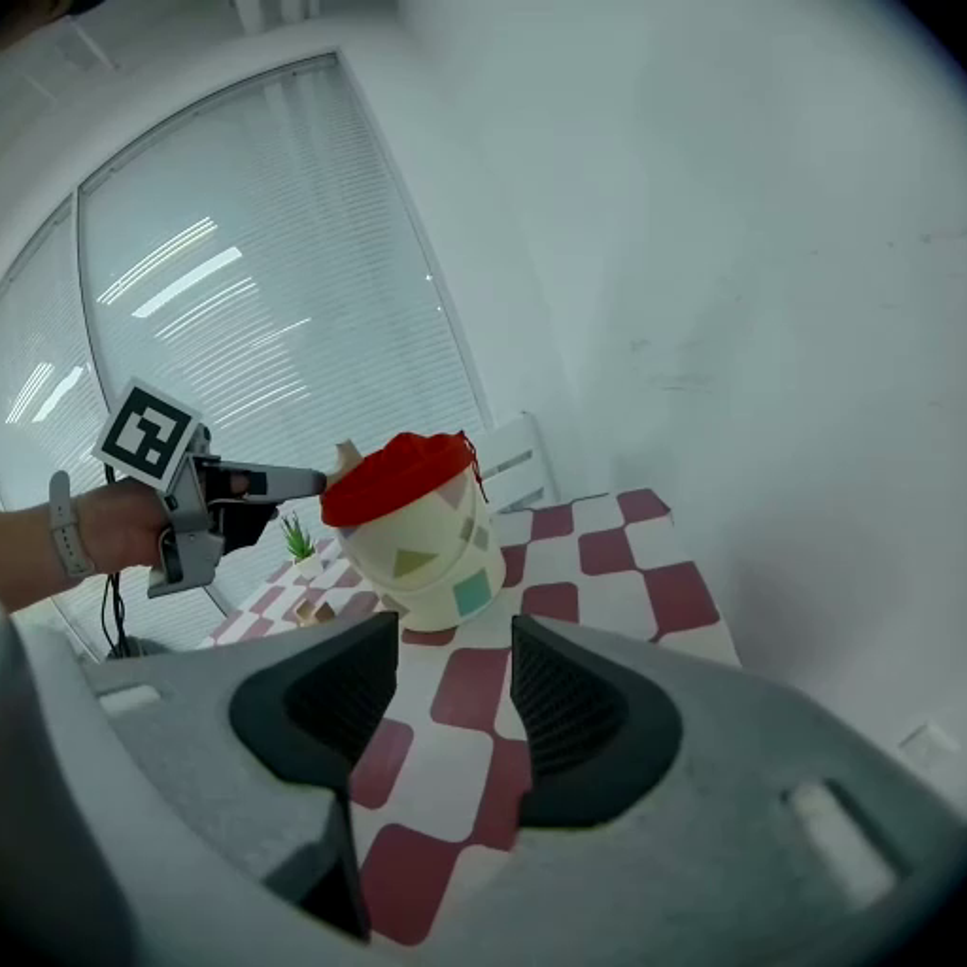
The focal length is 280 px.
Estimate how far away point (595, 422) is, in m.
0.808
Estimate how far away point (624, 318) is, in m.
0.540
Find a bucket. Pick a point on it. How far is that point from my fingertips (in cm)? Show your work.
Where the fingertips would meet: at (440, 612), depth ≈ 10.7 cm
Bucket: at (410, 512), depth ≈ 26.6 cm
Forward = object depth - fingertip depth = 26.6 - 10.7 = 15.9 cm
Right of the fingertips ≈ -3.8 cm
Down from the fingertips ≈ -2.0 cm
Distance = √(forward² + right² + down²) = √(15.9² + (-3.8)² + (-2.0)²) = 16.5 cm
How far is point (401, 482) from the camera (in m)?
0.259
